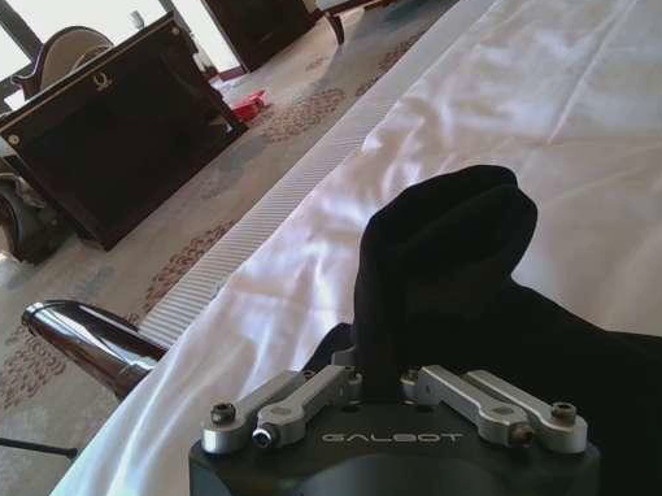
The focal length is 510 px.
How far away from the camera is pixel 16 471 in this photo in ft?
5.379

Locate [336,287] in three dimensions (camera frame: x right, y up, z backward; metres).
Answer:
(0.006, -0.035, -0.447)

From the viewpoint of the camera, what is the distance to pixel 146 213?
2934 millimetres

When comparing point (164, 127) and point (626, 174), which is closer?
point (626, 174)

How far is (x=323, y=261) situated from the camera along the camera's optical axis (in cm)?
48.6

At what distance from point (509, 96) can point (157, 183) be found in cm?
284.3

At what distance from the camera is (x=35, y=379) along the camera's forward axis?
2080mm

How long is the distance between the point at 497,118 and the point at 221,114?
9.850ft

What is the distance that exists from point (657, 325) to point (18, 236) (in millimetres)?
3594

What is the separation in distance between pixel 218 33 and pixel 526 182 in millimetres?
4622

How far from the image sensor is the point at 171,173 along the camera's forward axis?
3.129 m

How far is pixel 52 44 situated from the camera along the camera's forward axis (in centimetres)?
388.4

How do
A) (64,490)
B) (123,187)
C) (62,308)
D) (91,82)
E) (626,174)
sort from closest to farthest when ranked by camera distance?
(626,174), (64,490), (62,308), (91,82), (123,187)

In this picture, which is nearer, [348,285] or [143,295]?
[348,285]

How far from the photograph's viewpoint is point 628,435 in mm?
204

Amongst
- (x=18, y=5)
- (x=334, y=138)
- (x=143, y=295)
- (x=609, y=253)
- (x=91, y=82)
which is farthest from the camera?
(x=18, y=5)

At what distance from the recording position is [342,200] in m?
0.539

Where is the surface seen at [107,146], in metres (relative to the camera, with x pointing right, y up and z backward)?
(-1.242, 0.567, -2.862)

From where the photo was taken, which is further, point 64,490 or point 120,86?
point 120,86

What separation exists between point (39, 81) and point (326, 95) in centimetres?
236.2

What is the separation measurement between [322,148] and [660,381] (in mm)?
1021

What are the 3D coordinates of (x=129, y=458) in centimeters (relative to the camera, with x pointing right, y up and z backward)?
(-16.0, -16.8, -41.0)

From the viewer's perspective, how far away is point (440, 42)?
4.383 feet
